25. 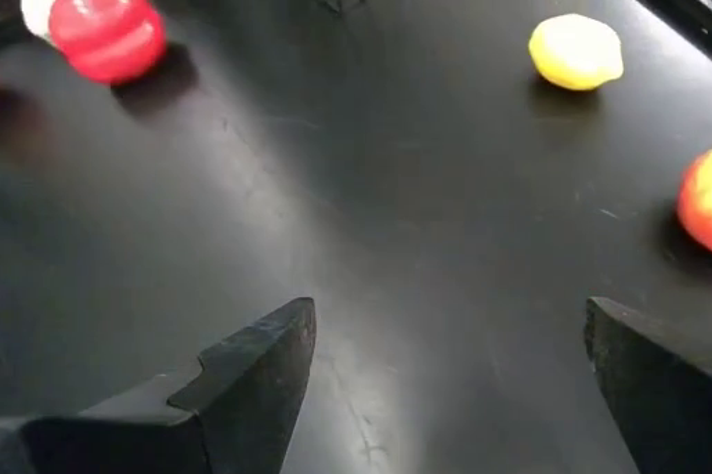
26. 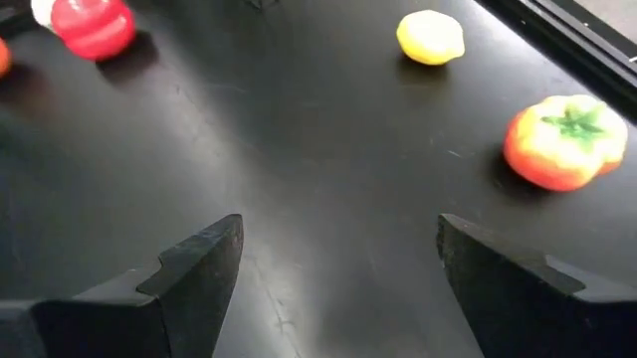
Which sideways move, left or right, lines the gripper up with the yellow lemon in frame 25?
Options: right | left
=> right
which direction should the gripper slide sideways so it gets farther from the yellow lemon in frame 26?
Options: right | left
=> left
